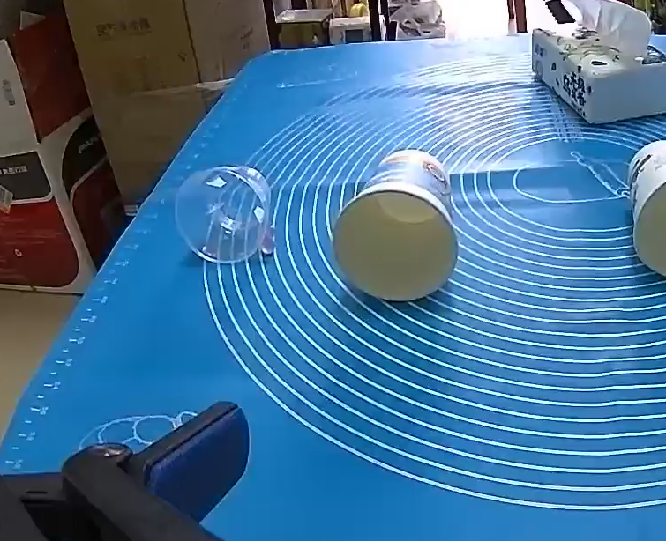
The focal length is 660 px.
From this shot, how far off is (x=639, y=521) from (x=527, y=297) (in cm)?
15.1

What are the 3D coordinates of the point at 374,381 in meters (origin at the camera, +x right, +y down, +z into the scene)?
(0.020, 0.056, 0.327)

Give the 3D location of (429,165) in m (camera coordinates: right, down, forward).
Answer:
(0.057, -0.063, 0.391)

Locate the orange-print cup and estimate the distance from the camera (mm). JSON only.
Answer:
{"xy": [393, 235], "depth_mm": 351}

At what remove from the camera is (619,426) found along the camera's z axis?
0.900 feet

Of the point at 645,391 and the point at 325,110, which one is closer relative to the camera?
the point at 645,391

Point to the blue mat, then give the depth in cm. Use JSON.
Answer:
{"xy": [557, 383], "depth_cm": 30.3}

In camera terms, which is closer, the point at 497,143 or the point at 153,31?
the point at 497,143

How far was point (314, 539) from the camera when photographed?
0.261 meters

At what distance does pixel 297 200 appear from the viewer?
47.9 centimetres

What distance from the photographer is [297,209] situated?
47.0cm

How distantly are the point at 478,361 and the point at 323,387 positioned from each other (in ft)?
0.261

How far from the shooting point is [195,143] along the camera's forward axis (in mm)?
592

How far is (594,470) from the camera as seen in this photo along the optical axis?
0.258 m

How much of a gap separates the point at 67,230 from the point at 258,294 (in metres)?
0.845

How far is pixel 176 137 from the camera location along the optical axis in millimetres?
1034

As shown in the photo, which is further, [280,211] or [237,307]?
[280,211]

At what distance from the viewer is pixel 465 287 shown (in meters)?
0.373

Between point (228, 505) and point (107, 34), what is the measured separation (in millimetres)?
873
